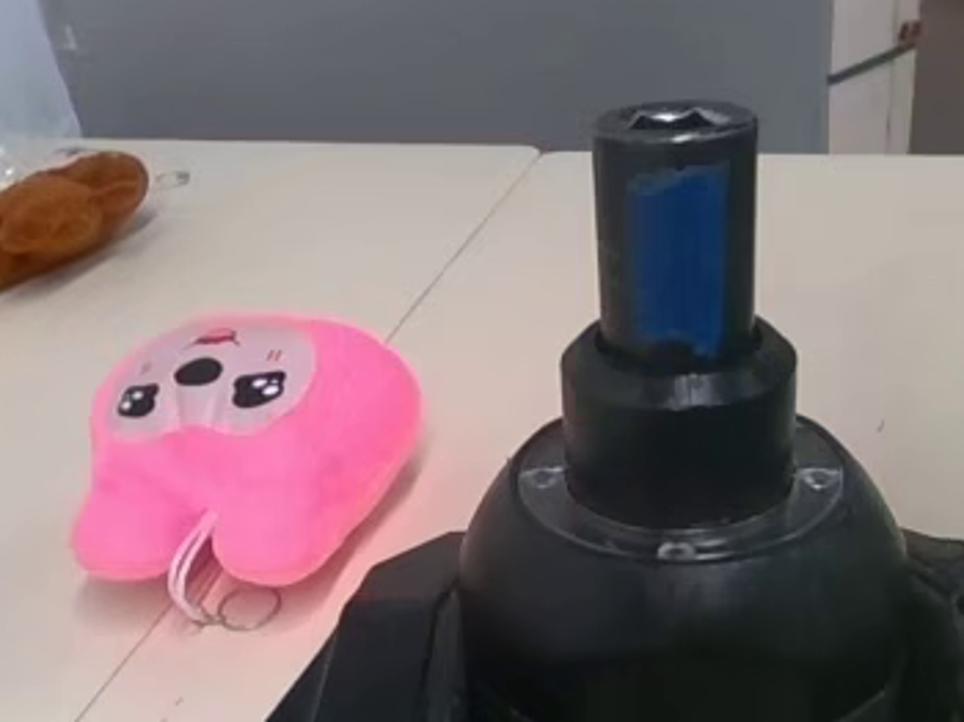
Q: Give me the range from the camera to the pink plush toy. Use inches. Roughly is fine. Format: JSON
A: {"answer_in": 11}
Q: Can you estimate how wide the pink plush toy actually is (inches)? Roughly is fine. Format: JSON
A: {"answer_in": 3}
